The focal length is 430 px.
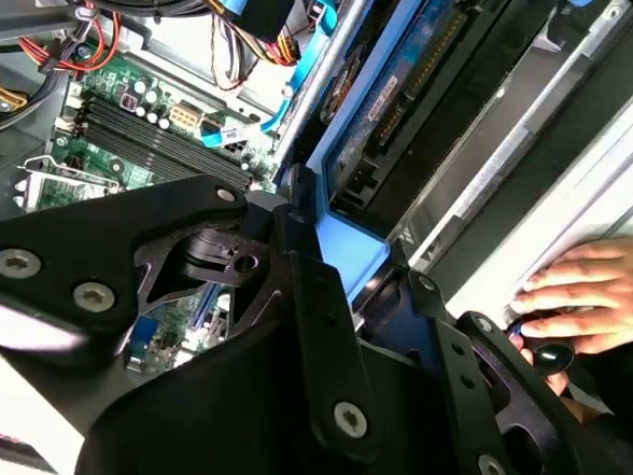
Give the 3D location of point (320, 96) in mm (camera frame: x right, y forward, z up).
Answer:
(2, 184, 61)

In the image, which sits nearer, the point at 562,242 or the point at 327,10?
the point at 327,10

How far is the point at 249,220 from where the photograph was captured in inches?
4.45

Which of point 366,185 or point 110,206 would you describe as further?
point 366,185

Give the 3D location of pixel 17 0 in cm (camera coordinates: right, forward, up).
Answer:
(-15.2, 21.3, 12.1)

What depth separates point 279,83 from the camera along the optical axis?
314mm

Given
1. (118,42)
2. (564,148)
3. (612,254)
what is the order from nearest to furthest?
(564,148) < (118,42) < (612,254)

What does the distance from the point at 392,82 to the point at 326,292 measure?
82 millimetres

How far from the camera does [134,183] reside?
0.344 meters

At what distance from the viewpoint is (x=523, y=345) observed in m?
0.411

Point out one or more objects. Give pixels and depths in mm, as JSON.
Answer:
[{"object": "disk", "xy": [397, 89], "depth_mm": 135}]

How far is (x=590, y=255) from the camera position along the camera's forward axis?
0.380 m

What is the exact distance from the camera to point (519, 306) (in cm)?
41.4

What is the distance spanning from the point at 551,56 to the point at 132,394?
0.633 ft

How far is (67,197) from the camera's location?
350 mm

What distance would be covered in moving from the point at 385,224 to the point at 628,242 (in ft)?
1.149

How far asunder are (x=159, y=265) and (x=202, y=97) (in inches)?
9.94

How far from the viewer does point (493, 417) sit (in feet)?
0.264
